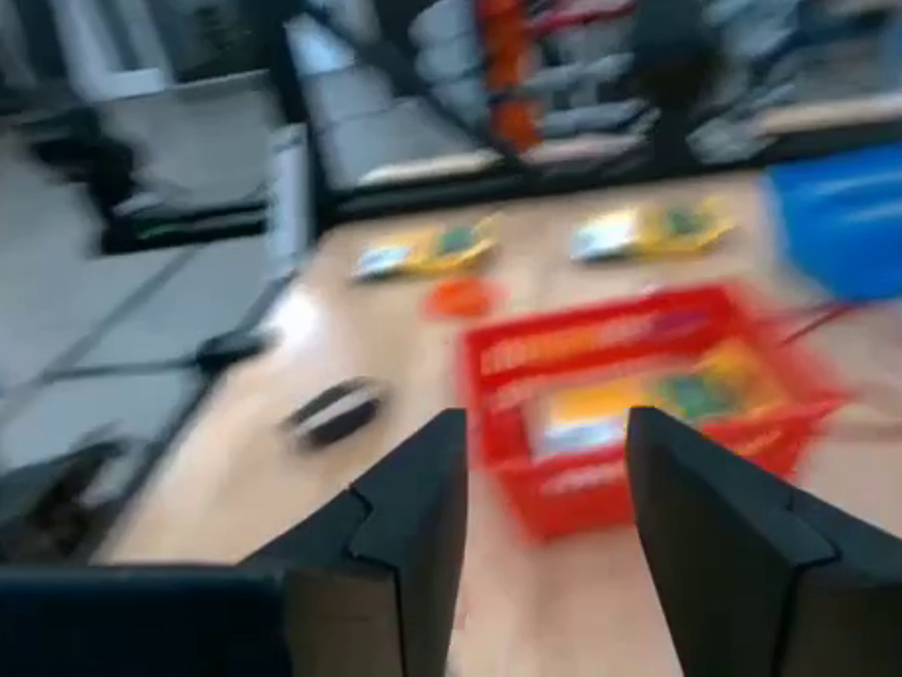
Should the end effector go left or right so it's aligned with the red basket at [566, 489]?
right
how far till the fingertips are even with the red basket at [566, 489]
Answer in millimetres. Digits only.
125
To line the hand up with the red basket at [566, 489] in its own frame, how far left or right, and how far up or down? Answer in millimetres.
23 right, 100 down
